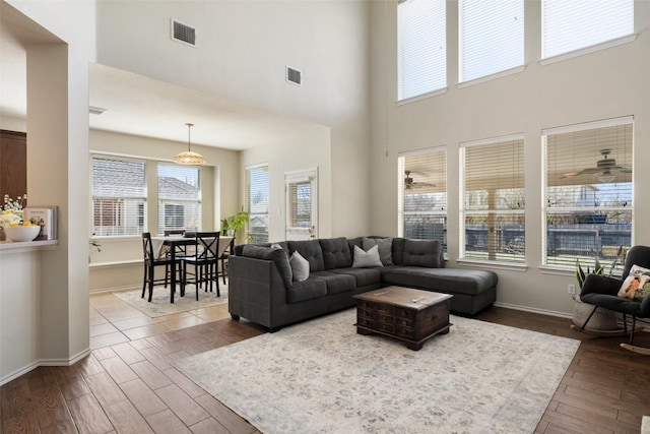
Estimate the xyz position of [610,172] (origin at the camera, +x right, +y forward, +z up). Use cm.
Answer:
(342, 422, 53)

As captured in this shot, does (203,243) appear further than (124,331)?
Yes

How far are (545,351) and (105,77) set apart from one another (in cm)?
530

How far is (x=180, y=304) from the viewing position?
5121 millimetres

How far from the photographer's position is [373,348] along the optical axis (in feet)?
11.0

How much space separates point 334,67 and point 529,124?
10.3ft

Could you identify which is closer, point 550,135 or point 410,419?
point 410,419

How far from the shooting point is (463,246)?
546cm

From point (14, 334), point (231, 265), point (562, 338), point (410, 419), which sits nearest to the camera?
point (410, 419)

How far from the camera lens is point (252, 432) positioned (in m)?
2.07

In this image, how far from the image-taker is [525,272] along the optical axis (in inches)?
188

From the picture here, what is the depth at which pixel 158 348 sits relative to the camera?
11.2ft

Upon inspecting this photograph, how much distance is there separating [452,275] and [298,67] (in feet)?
12.3

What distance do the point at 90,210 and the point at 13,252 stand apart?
12.9 feet

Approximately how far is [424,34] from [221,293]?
5548mm

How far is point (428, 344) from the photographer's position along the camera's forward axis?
345cm

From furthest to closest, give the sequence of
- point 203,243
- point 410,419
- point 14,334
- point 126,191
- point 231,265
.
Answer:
point 126,191
point 203,243
point 231,265
point 14,334
point 410,419

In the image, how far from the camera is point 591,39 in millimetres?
4348

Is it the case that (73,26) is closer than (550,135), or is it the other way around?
(73,26)

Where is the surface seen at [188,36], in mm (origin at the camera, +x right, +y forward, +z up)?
(-1612, 4168, 2134)

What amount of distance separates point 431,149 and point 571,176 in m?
1.99

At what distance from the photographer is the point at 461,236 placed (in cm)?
546

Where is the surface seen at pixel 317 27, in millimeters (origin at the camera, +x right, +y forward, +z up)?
(-122, 5664, 3030)
